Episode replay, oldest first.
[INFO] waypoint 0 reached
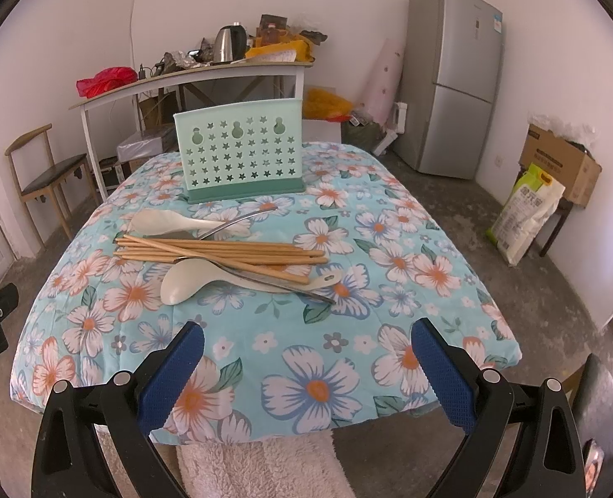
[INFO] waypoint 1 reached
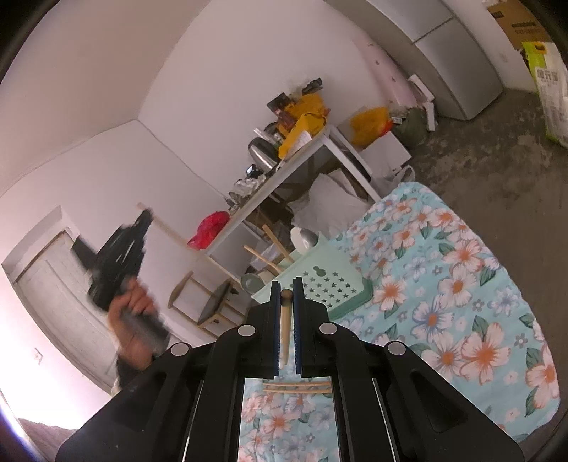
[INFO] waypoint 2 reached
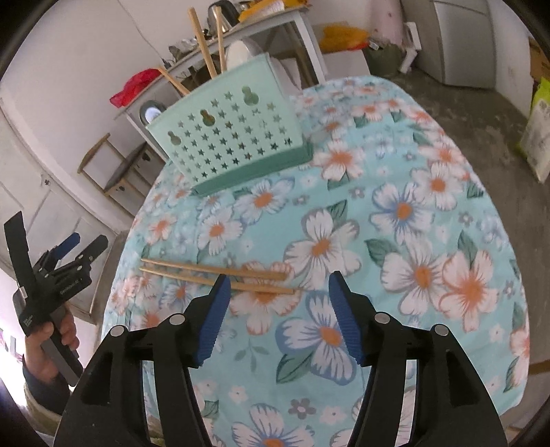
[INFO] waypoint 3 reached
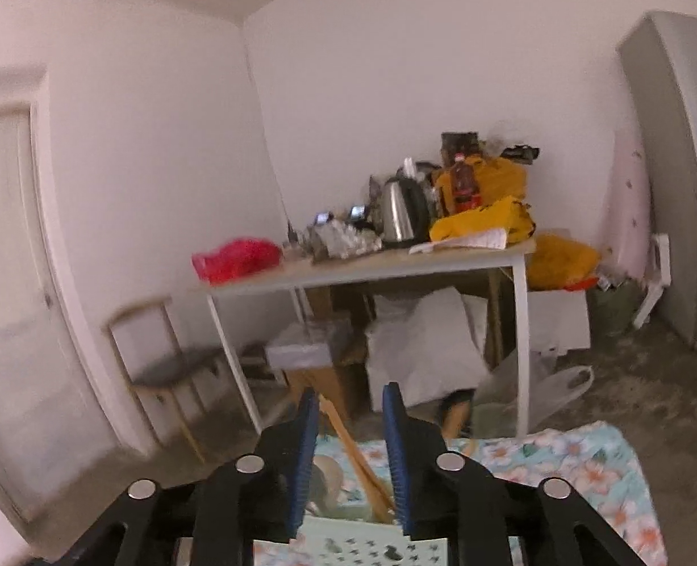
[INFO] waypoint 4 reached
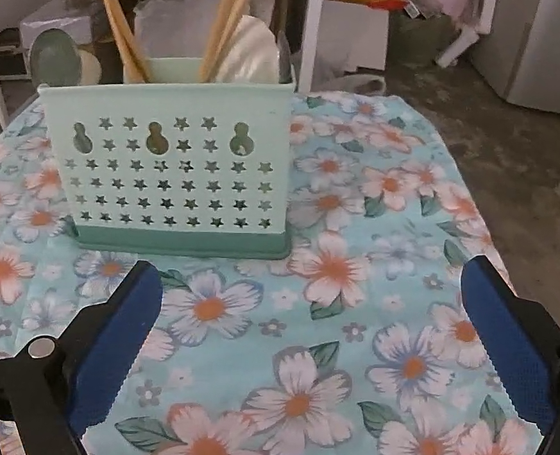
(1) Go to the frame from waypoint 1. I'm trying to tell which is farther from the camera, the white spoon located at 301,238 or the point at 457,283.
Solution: The white spoon located at 301,238
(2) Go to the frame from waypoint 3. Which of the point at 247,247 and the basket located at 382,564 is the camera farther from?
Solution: The point at 247,247
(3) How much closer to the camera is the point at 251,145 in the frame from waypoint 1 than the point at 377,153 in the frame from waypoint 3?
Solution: 995 millimeters
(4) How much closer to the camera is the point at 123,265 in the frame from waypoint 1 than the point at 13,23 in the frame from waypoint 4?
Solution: 1227 millimeters
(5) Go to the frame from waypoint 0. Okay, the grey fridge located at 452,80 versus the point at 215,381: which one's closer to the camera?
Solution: The point at 215,381
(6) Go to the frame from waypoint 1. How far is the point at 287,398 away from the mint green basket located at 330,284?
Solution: About 220 millimeters
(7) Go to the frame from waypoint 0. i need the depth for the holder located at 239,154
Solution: About 340 millimeters
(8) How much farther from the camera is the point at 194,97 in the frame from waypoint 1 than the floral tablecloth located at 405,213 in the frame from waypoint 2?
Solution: 1794 millimeters
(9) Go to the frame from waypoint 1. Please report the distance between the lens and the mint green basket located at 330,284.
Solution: About 356 millimeters
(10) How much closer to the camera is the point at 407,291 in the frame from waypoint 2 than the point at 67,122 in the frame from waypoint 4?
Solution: 104 millimeters
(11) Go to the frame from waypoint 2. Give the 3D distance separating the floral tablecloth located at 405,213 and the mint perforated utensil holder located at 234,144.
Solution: About 206 millimeters
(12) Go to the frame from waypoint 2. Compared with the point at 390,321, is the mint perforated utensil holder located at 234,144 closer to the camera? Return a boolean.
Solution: False
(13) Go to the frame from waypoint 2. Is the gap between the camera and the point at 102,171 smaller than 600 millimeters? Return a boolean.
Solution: False
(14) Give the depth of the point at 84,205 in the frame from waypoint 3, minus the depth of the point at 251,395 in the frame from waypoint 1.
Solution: 890 millimeters
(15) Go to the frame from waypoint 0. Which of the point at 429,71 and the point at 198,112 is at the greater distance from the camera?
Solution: The point at 429,71
